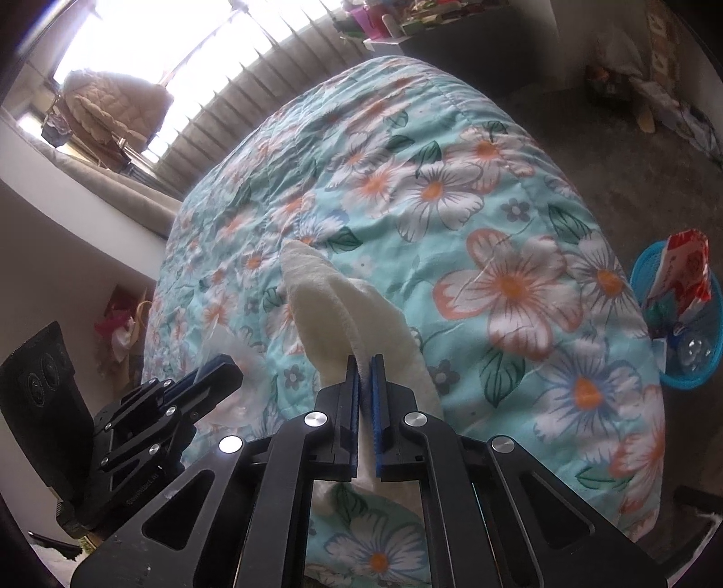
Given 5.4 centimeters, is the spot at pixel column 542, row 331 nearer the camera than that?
nope
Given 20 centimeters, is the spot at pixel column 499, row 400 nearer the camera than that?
yep
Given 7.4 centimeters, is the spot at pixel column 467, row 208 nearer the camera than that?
nope
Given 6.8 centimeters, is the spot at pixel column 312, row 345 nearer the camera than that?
nope
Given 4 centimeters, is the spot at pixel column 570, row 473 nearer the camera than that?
nope
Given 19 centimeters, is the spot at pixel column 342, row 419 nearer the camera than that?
yep
